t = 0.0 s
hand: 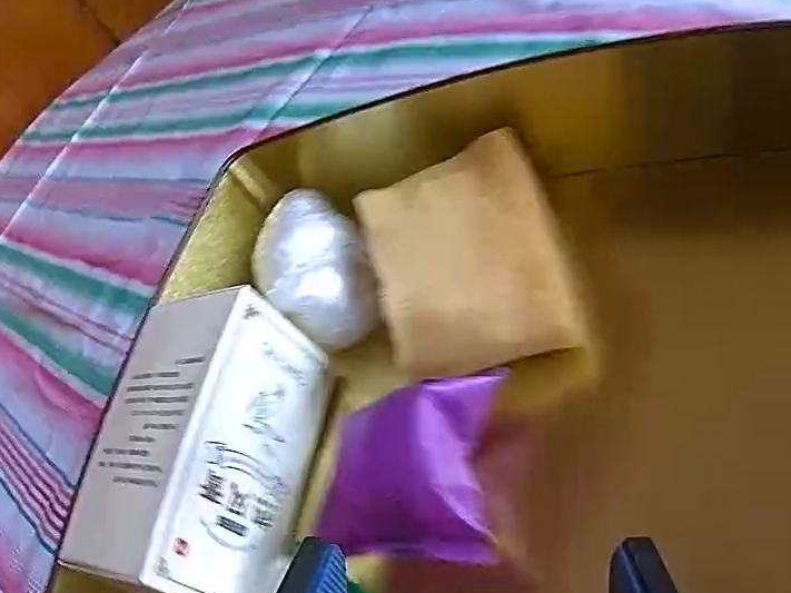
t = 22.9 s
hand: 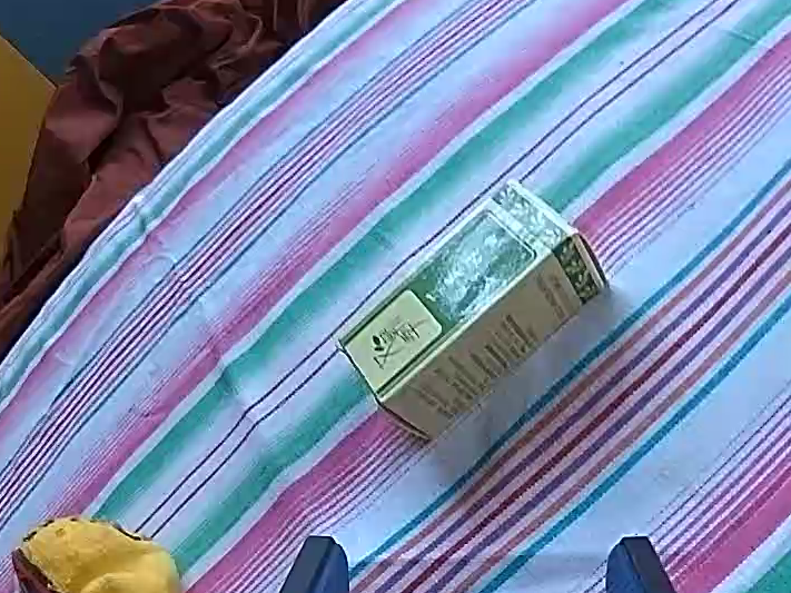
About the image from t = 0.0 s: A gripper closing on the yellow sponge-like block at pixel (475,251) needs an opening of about 5.7 cm.
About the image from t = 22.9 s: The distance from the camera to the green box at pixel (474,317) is 17.9 cm.
